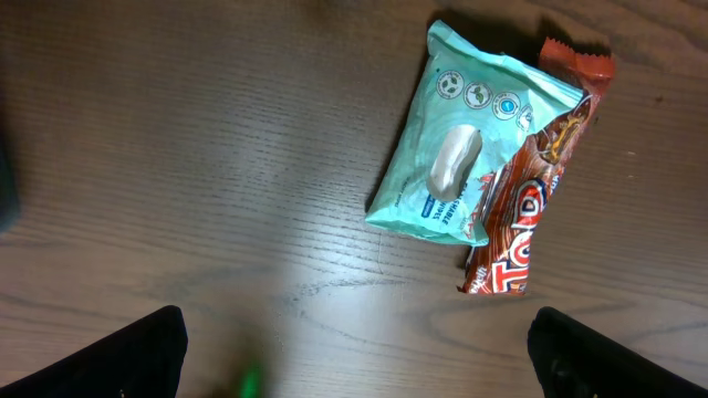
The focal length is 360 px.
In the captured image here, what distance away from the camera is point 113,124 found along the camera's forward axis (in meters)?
0.216

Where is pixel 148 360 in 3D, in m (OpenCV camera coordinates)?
(-0.046, 0.036, 0.079)

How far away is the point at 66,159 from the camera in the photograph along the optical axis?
0.226 m

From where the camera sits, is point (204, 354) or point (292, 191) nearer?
point (292, 191)

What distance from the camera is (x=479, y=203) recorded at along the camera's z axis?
202 mm

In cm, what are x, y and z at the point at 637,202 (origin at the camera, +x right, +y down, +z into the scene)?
(20.1, 0.2, 25.4)

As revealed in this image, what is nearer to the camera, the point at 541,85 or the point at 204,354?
the point at 541,85

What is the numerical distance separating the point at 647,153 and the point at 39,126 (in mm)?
387

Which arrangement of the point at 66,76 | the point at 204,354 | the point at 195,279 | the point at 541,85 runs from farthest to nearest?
the point at 204,354, the point at 195,279, the point at 66,76, the point at 541,85

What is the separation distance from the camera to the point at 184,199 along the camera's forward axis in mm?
242

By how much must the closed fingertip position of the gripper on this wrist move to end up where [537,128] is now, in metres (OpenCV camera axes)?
(0.096, -0.071, 0.092)

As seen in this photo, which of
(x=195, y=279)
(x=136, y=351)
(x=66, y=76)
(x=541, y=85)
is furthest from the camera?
(x=195, y=279)

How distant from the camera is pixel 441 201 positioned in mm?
203

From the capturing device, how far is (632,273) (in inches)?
11.21

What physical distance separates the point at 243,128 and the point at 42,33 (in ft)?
0.375

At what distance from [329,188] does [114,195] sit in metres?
0.144

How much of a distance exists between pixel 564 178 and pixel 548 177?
0.139 feet

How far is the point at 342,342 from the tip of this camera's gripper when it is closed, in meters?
0.236

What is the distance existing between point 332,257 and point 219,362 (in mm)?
156

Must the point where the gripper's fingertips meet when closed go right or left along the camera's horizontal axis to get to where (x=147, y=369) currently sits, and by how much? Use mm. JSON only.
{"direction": "left", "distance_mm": 46}

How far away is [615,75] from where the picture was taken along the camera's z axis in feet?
0.692

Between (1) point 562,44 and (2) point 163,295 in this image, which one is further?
(2) point 163,295

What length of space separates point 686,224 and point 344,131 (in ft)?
0.862

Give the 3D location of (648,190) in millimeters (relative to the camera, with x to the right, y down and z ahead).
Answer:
(205, -6, 249)

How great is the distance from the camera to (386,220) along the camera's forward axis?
0.763 feet

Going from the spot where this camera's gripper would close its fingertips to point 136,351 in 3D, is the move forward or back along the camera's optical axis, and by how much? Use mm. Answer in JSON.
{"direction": "back", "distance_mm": 20}

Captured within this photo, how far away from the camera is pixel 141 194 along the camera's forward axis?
23.9 cm
